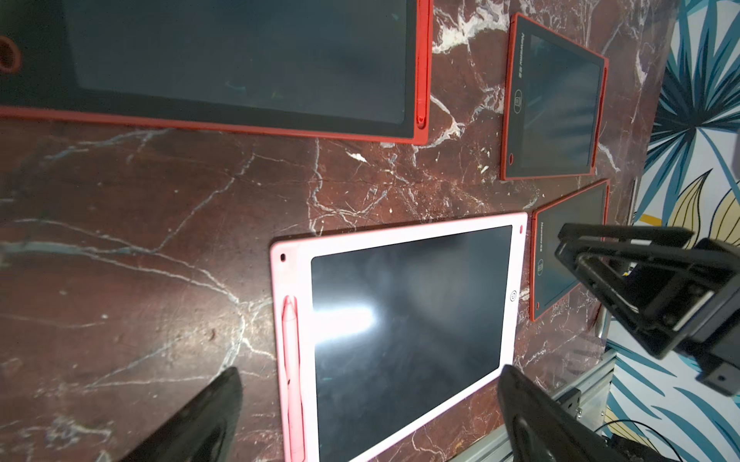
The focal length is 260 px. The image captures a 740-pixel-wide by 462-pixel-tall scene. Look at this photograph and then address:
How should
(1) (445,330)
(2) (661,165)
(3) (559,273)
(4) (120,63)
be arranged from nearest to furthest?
(4) (120,63), (1) (445,330), (3) (559,273), (2) (661,165)

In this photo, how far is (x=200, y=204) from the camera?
136 millimetres

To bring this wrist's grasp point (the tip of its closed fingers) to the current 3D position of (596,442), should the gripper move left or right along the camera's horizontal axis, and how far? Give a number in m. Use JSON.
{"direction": "right", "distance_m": 0.054}

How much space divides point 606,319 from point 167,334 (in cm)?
67.8

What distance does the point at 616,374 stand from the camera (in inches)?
23.71

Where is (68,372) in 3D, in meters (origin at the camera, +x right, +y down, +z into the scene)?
(-0.139, 0.062, 0.119)

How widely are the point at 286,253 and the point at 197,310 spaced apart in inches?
2.16

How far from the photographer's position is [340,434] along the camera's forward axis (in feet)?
0.671

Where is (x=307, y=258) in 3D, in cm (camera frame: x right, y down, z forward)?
(-4.0, 1.7, 16.7)

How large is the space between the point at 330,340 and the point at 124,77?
0.571 ft

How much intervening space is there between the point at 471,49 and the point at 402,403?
0.985 ft

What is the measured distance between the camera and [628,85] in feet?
1.337

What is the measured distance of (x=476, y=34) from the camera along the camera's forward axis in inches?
8.76

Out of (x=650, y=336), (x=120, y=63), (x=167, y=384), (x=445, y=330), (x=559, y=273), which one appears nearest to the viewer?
(x=120, y=63)

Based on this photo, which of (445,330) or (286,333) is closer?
(286,333)

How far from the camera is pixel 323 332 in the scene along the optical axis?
18.2 cm

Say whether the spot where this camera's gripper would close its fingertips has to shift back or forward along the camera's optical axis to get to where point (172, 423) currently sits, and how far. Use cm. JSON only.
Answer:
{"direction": "back", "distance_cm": 2.7}

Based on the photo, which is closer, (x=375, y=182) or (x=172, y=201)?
(x=172, y=201)

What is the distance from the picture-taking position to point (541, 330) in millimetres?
376

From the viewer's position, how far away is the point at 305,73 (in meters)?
0.151

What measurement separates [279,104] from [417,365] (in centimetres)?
22.7

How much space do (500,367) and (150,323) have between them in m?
0.353

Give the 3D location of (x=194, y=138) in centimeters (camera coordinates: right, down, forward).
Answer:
(-8.9, -4.4, 13.1)

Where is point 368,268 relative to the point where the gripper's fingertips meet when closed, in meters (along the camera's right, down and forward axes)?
(0.000, -0.024, 0.099)

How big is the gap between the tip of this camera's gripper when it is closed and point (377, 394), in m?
0.147

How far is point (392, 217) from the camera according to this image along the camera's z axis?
0.204 m

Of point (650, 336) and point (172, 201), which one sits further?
point (650, 336)
